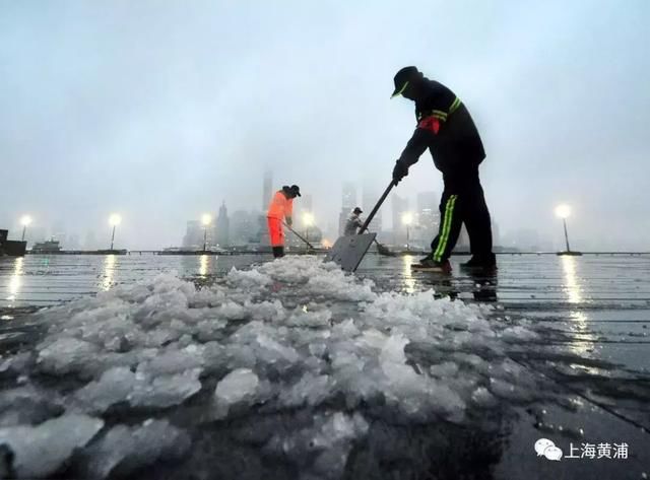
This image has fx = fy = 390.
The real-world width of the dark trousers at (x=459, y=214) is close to 0.43 m.
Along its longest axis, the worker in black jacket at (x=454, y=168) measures 1.76 m.
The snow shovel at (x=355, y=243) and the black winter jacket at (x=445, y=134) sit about 1.19 m from each other.
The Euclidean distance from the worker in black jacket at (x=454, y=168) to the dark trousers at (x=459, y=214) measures 0.39 m.
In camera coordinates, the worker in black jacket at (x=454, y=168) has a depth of 3.28 m.
